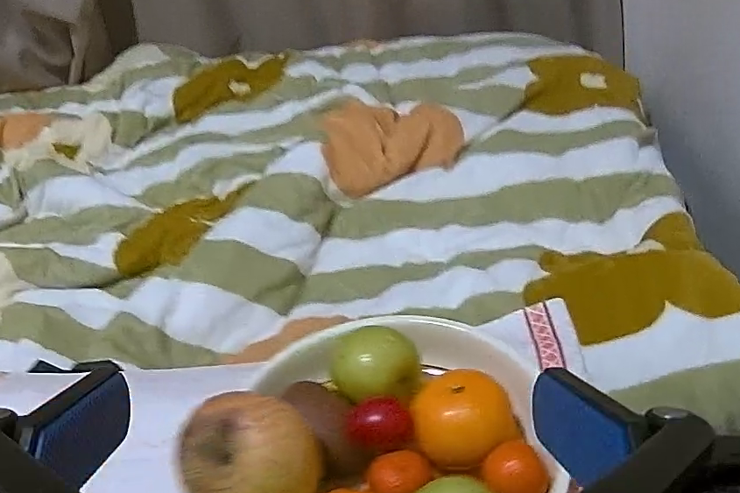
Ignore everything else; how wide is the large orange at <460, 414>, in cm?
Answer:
5.5 centimetres.
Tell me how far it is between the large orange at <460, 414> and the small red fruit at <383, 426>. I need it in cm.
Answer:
4.2 centimetres.
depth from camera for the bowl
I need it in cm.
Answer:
40.6 centimetres.
